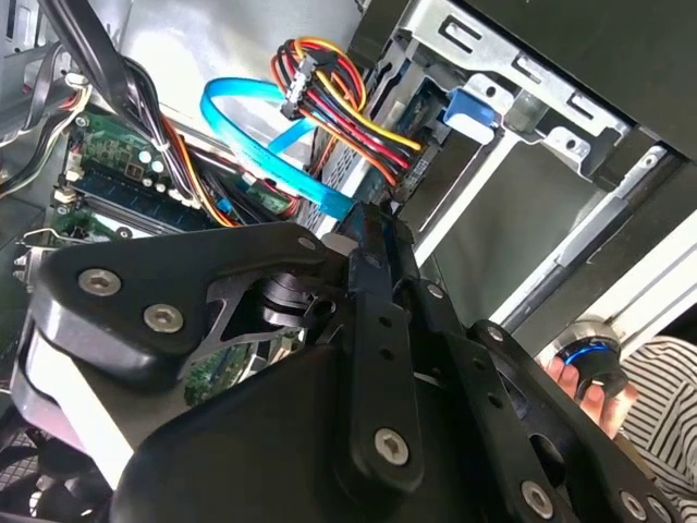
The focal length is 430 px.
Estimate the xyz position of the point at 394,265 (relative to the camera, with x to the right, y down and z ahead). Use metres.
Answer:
(0.015, 0.002, 0.135)

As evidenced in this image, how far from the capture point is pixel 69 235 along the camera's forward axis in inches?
12.20

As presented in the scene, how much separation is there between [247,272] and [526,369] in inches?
2.85

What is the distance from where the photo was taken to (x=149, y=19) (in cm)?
26.0

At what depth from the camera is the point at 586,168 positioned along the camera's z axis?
0.150m

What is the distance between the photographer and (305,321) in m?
0.108

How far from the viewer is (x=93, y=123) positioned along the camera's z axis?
0.277 meters

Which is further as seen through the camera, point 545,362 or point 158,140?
point 545,362

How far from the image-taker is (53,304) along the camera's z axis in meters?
0.064

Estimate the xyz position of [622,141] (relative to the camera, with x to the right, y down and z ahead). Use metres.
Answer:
(0.090, -0.038, 0.139)

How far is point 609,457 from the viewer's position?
0.087 metres

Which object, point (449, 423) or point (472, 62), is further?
point (472, 62)

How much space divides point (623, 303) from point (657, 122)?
33.6 centimetres

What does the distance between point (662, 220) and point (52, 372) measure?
0.586 ft

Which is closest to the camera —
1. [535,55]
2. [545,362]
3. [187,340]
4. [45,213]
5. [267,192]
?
[187,340]

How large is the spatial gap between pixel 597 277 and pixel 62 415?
0.169 meters

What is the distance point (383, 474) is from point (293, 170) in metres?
0.117

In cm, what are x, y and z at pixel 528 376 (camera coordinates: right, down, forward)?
(4.5, 2.9, 10.6)

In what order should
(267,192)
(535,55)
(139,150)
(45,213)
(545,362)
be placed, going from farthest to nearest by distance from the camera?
1. (545,362)
2. (45,213)
3. (139,150)
4. (267,192)
5. (535,55)

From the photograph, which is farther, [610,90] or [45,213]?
[45,213]

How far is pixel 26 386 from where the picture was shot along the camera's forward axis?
0.074 m

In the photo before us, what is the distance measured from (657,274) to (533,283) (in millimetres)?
300

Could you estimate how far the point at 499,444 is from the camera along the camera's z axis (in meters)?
0.073
